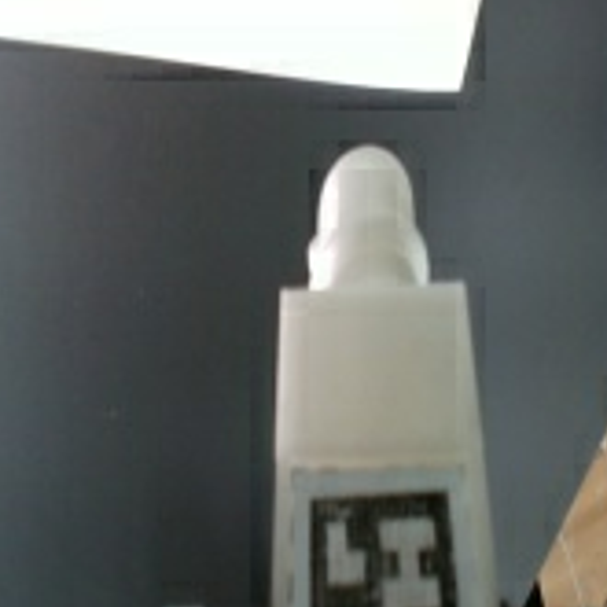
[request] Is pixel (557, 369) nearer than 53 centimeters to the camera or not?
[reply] Yes
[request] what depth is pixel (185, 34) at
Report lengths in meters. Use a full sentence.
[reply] Pixel (185, 34) lies at roughly 0.18 meters from the camera.
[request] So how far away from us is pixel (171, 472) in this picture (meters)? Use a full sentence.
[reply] The distance between the lens and pixel (171, 472) is 0.33 meters.
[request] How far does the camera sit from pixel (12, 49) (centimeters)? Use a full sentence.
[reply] In camera coordinates, pixel (12, 49) has a depth of 19 centimeters.
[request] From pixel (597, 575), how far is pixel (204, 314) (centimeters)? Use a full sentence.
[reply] distance from pixel (597, 575) to pixel (204, 314) is roughly 194 centimeters
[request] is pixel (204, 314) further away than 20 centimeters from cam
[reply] Yes
